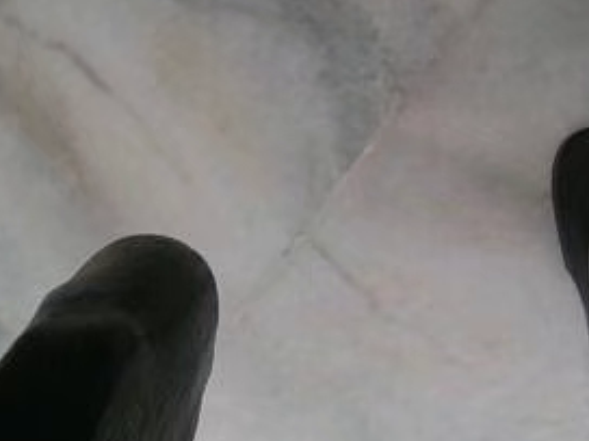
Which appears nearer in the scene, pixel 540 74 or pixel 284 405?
pixel 540 74

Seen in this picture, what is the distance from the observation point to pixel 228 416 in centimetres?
61.4

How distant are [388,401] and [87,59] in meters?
0.29

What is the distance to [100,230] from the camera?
2.019 ft

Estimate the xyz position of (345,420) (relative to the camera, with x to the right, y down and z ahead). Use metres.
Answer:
(0.035, 0.134, 0.595)

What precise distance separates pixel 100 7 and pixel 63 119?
77 mm

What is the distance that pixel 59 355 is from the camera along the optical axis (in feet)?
0.25

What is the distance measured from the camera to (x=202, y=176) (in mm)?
592

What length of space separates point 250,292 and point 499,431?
0.19m

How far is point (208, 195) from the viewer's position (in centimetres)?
59.3

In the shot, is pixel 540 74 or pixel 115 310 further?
pixel 540 74

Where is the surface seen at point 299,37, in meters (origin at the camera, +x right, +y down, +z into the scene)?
(0.005, -0.114, 0.560)

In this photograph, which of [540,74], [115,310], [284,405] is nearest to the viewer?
[115,310]

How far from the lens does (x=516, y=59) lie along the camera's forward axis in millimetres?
526

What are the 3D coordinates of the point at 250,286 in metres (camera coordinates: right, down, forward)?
(-0.028, 0.044, 0.596)

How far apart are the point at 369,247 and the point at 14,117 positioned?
24.8 cm

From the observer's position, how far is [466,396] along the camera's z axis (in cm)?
57.1

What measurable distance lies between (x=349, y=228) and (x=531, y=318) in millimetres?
131

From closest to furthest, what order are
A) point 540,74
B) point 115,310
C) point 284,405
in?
point 115,310 → point 540,74 → point 284,405

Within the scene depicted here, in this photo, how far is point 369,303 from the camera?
0.58m

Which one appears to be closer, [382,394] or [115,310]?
[115,310]

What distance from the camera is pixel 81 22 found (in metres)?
0.59

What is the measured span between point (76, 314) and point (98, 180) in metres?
0.54
